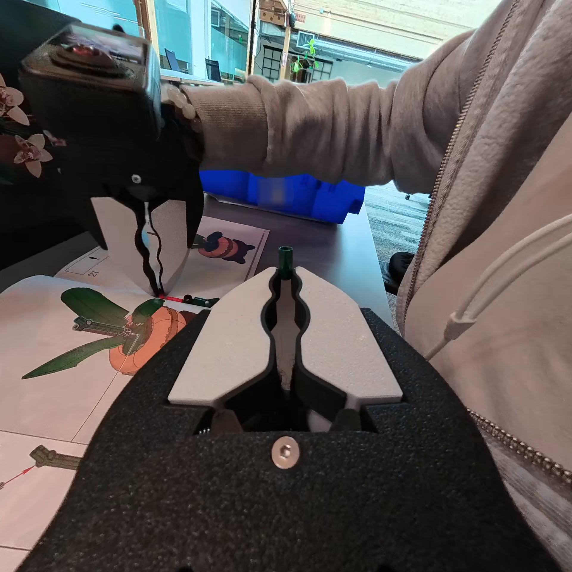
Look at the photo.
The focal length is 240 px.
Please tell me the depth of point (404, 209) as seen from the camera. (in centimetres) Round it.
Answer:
about 308 centimetres
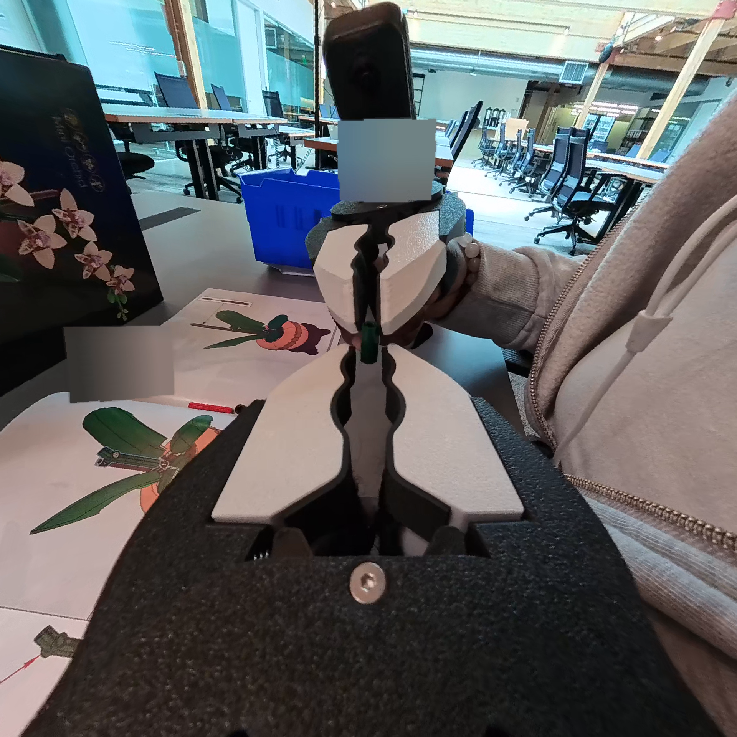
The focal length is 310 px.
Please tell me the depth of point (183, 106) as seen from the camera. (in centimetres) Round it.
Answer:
about 304 centimetres
